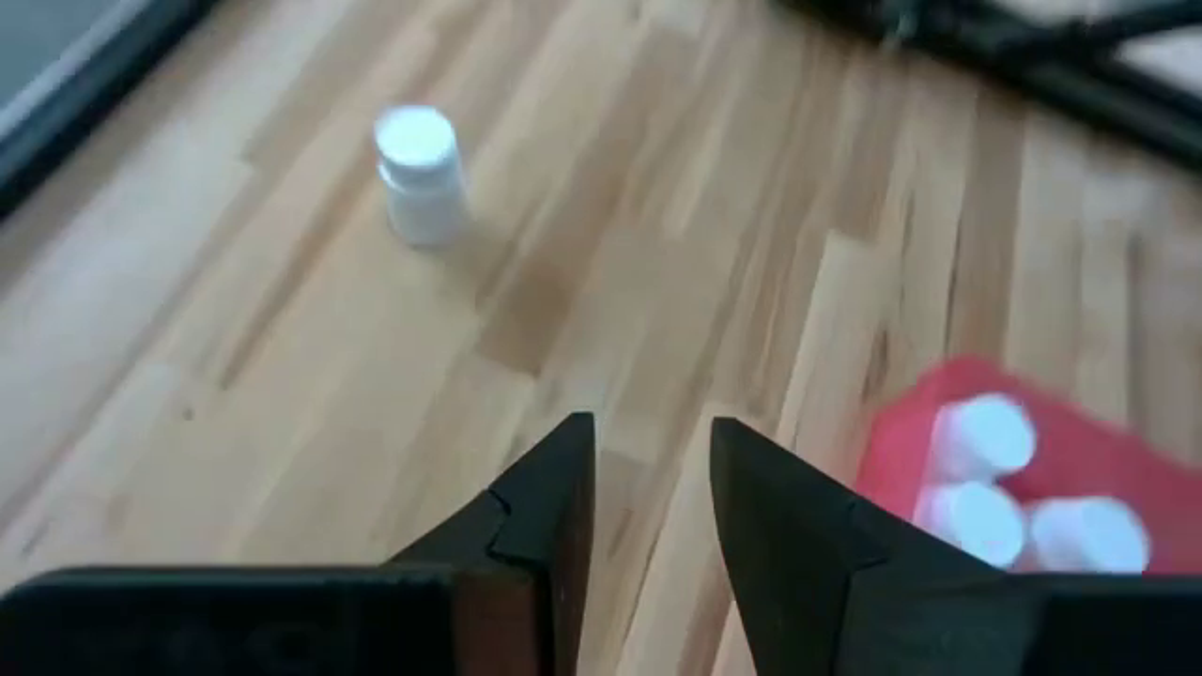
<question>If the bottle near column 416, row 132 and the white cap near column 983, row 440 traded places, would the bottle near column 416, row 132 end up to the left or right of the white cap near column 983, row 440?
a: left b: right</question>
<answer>b</answer>
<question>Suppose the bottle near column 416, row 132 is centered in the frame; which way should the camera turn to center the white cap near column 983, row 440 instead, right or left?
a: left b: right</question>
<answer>b</answer>
